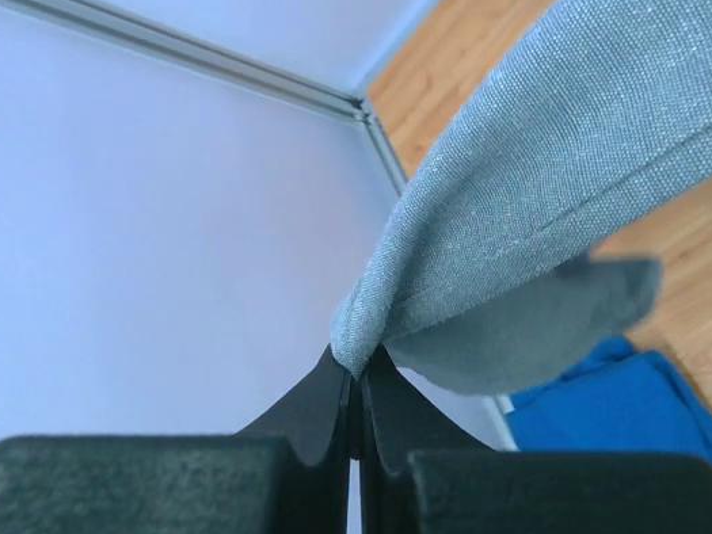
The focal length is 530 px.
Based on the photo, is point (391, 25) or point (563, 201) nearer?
point (563, 201)

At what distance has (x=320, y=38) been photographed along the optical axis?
735mm

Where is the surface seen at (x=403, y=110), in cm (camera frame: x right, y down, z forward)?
(6.7, -22.0, 73.8)

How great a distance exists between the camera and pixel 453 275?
119 mm

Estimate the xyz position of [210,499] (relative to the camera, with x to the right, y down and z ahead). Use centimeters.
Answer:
(-0.8, 1.3, 3.1)

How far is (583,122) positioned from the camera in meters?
0.098

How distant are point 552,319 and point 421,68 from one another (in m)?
0.613

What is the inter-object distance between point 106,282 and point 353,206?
0.352 meters

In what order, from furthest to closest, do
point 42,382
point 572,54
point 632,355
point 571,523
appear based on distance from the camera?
point 632,355, point 42,382, point 572,54, point 571,523

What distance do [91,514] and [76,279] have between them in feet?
1.468

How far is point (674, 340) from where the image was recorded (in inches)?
18.54

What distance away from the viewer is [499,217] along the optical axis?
11.2 cm

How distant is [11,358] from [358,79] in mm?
625

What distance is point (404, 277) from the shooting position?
120 mm

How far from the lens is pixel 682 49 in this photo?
0.087 metres

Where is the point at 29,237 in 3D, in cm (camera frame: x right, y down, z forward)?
(-26.1, -2.3, 42.0)

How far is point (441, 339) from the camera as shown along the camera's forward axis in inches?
6.01

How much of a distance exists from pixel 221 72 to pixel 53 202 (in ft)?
1.064

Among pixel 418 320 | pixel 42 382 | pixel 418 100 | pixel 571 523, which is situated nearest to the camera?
pixel 571 523

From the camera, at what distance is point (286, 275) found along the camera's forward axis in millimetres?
569

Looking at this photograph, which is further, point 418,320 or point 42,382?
point 42,382

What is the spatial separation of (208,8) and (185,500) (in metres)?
0.716

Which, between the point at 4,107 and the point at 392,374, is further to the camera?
the point at 4,107
